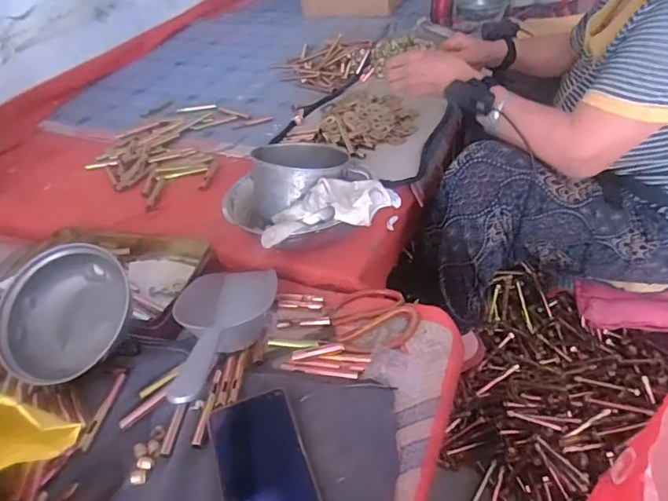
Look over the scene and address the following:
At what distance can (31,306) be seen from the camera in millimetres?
559

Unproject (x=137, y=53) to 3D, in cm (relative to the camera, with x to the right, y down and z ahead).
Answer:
(-51.6, -51.8, 130.8)

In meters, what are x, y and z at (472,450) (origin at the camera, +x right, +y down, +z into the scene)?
(0.252, 0.363, 0.907)

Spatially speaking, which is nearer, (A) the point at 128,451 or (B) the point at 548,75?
(A) the point at 128,451

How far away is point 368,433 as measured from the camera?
46.6cm

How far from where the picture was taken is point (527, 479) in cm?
84.5

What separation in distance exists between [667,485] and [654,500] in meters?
0.31

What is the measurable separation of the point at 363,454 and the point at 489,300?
66.2 cm

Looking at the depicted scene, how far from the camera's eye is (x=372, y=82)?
3.625ft

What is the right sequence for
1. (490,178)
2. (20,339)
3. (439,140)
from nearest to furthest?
(20,339), (490,178), (439,140)

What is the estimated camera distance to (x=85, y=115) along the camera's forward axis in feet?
3.48

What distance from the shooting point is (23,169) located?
911 mm

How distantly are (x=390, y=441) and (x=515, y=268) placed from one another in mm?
640

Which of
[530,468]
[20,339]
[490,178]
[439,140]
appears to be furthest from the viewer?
[439,140]

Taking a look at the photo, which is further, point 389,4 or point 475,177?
point 389,4

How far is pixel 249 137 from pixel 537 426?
2.370 feet

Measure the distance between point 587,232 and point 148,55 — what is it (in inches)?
45.31

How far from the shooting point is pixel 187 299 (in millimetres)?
565

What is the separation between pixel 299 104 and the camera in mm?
1011

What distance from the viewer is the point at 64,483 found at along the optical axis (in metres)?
0.45

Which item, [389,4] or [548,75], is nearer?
[548,75]

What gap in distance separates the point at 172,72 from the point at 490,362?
1.00m

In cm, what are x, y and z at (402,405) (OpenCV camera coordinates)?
(6.8, 15.3, 49.2)
